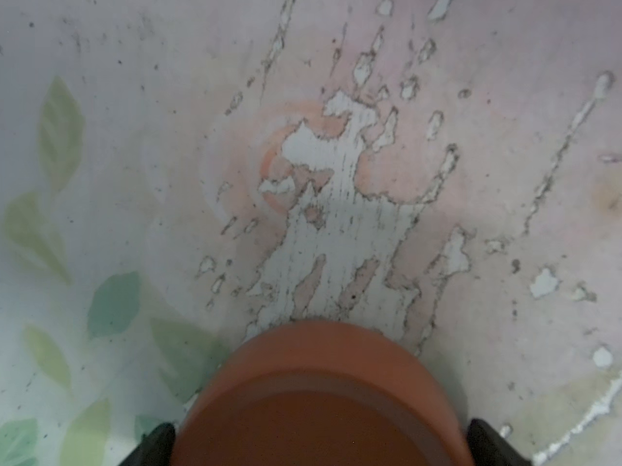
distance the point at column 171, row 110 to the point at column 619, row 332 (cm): 14.0
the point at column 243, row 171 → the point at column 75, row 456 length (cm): 11.0
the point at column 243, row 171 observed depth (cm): 9.7
